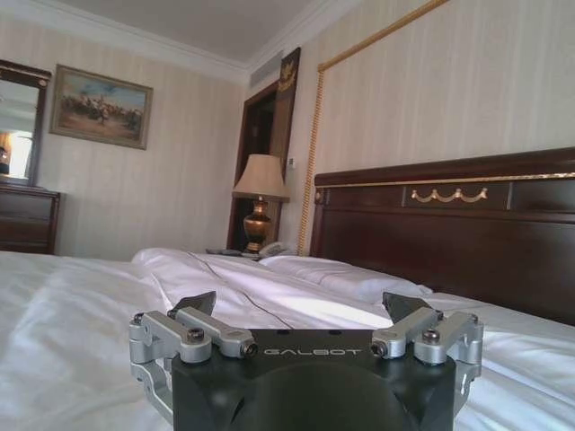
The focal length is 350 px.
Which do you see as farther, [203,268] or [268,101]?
[268,101]

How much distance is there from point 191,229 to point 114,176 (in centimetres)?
90.4

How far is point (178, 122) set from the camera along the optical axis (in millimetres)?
3582

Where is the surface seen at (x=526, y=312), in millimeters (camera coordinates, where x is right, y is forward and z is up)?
(790, 1139, -313)

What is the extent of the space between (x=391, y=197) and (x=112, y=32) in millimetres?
3108

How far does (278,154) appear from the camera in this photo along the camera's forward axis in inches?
115.60

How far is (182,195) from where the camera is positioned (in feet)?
11.936

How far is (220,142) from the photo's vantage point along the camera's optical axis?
379.8cm

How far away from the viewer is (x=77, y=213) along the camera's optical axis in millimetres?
3199

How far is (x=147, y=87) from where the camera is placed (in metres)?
3.421

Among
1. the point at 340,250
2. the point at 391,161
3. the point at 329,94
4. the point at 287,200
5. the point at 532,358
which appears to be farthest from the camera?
the point at 287,200

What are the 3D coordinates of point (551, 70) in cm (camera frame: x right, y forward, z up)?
(90.5, 118.4, 49.9)

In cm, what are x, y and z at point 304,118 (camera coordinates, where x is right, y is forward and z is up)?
(14.9, 265.1, 74.4)

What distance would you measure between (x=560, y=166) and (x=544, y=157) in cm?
5.7

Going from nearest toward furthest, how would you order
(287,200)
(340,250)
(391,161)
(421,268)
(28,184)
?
(421,268) → (391,161) → (340,250) → (287,200) → (28,184)

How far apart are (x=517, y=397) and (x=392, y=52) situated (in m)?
1.842

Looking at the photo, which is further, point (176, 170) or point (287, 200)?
point (176, 170)

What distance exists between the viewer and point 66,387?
48.2 cm

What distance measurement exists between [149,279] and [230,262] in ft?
0.931

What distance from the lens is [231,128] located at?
12.616ft

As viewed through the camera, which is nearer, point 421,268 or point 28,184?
point 421,268

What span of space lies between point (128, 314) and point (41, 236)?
94.24 inches

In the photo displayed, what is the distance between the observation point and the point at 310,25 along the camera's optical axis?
8.944 feet
